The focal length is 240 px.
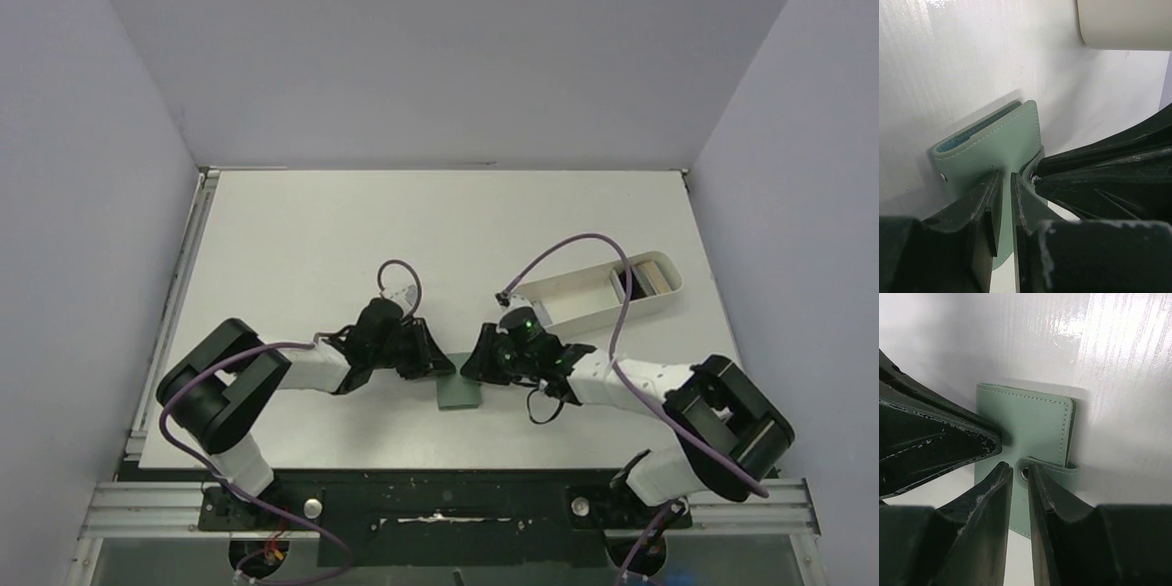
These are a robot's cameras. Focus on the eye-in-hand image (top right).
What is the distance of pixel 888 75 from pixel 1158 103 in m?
0.604

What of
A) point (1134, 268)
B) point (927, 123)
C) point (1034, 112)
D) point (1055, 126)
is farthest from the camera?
point (1055, 126)

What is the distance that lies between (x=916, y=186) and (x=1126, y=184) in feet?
0.390

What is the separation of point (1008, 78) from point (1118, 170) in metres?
0.091

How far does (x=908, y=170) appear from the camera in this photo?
11.9cm

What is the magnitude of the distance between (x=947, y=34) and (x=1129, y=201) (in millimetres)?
140

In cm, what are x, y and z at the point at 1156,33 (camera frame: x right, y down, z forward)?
(9.5, -8.3, 17.8)

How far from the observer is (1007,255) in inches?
7.38

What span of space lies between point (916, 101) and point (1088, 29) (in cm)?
16.3

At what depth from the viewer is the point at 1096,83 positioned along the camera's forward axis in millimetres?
271

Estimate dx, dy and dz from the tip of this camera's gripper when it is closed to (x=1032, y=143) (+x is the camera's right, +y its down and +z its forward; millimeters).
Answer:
(17, -19, 25)

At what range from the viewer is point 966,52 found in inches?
5.09

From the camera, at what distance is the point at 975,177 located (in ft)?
0.464

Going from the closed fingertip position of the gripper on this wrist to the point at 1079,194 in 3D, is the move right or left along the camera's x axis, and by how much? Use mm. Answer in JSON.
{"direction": "right", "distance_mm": 46}

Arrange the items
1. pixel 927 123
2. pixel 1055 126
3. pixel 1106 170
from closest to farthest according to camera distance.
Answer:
pixel 927 123
pixel 1106 170
pixel 1055 126

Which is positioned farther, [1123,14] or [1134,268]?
[1123,14]

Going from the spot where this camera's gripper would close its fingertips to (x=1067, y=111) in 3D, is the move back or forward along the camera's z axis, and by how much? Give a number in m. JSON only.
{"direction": "forward", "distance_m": 0.088}

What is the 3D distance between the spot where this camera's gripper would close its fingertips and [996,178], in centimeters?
2.2

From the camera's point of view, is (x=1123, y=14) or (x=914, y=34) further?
(x=1123, y=14)

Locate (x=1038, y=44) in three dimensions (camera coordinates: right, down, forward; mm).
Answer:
(10, -75, 176)

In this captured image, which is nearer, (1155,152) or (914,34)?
(914,34)

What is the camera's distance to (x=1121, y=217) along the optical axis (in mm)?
152

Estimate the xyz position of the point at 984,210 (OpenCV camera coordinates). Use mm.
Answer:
(-15, 24, 90)

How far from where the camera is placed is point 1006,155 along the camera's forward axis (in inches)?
6.12

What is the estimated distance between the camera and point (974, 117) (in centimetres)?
14.5

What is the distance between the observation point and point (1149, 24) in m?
0.176

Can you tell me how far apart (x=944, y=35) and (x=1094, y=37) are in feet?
0.469
